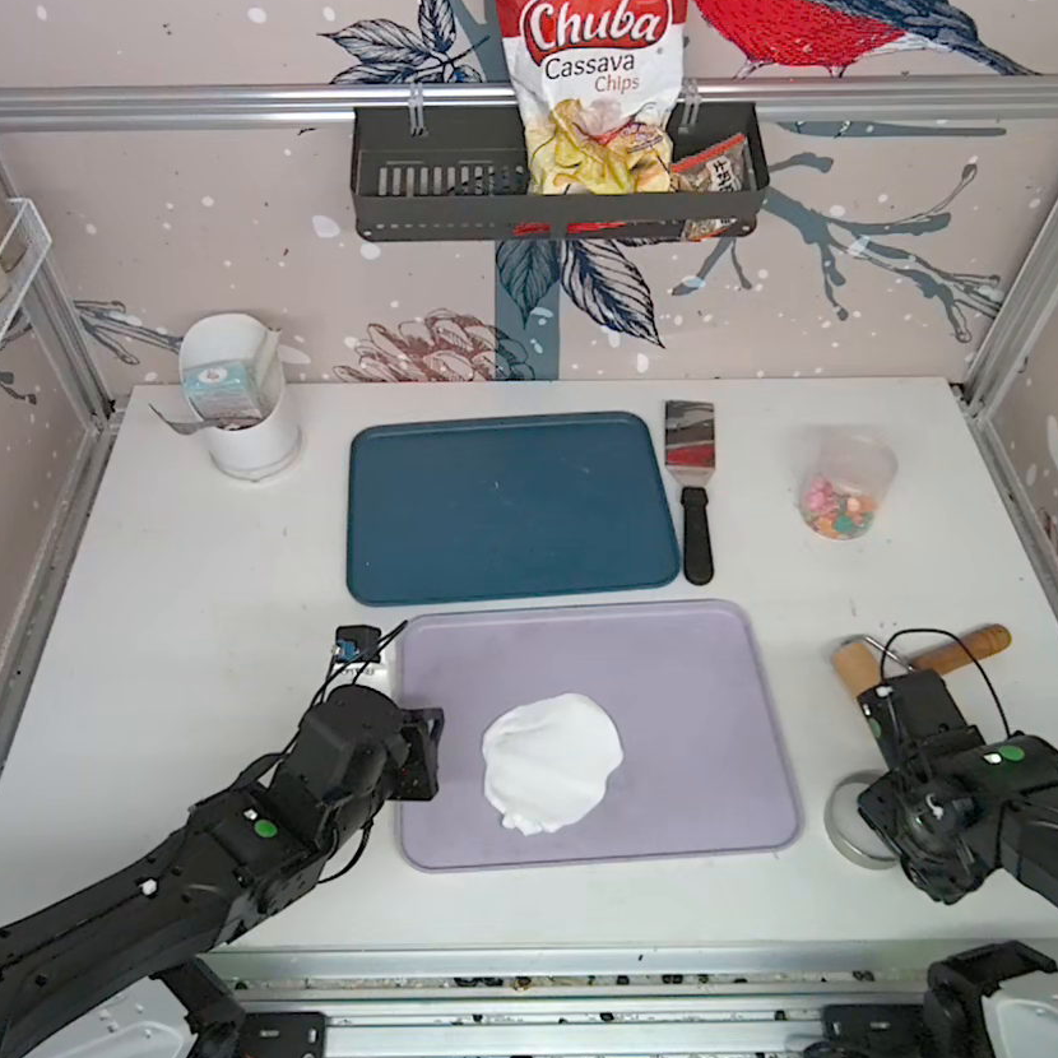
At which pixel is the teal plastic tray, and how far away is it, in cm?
(463, 509), 110.6 cm
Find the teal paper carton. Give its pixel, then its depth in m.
(224, 393), 1.063 m
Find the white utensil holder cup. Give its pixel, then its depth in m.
(267, 449), 1.114 m
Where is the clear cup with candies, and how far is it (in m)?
(850, 474), 1.031 m
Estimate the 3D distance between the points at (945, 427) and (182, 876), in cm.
104.6
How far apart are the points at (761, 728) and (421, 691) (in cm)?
34.4
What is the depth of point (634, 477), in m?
1.135
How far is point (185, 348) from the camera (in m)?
1.073
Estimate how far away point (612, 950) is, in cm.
82.0
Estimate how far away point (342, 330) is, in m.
1.215
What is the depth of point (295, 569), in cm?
105.9
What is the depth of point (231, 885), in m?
0.574
